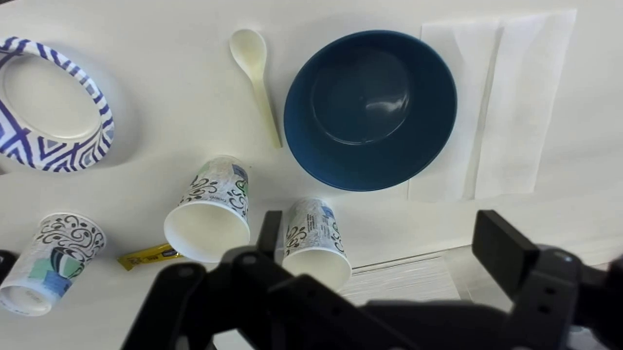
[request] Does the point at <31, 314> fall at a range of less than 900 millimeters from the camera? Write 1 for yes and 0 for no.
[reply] 1
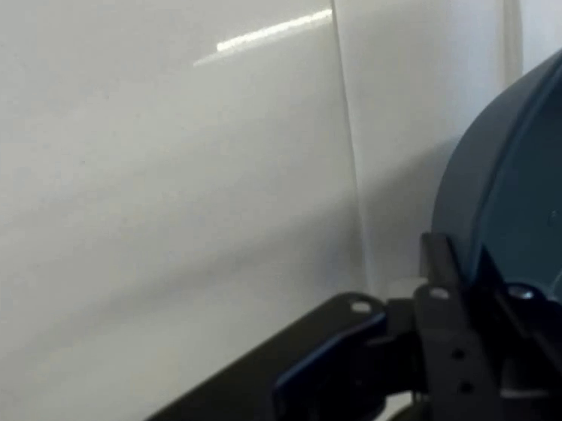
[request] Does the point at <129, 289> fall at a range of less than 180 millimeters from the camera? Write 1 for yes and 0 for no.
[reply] 0
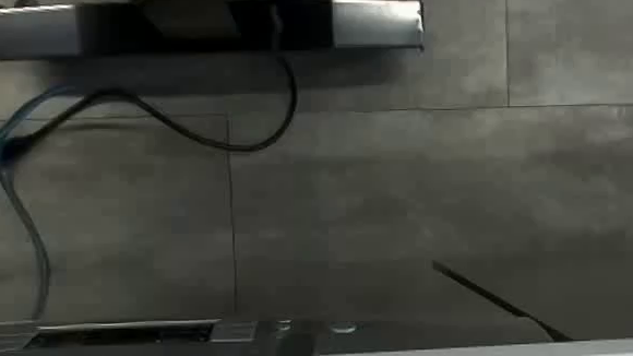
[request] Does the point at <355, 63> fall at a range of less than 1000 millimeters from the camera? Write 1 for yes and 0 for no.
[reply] 0
